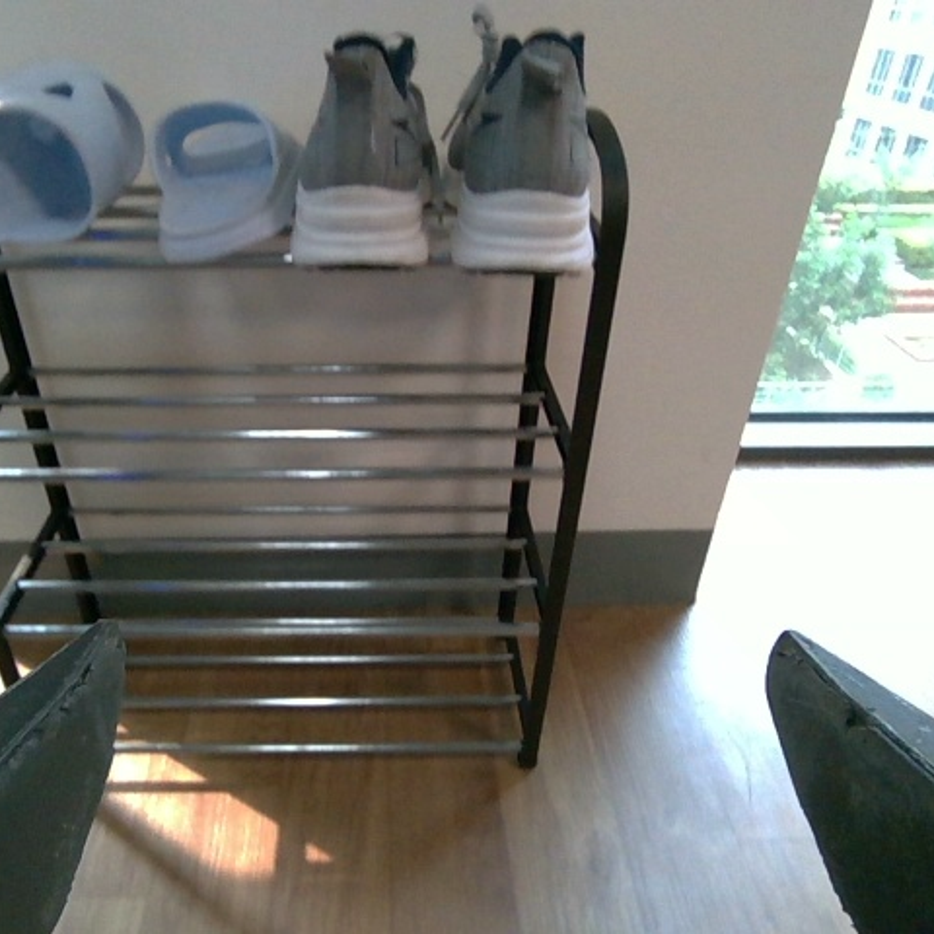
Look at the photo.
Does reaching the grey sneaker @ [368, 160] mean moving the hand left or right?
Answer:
left
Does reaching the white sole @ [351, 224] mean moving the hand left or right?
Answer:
left
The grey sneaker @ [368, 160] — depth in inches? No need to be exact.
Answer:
19
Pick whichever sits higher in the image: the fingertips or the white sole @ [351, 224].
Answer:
the white sole @ [351, 224]
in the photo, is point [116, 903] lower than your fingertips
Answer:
yes
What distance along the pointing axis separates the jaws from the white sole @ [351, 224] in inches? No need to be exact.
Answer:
17
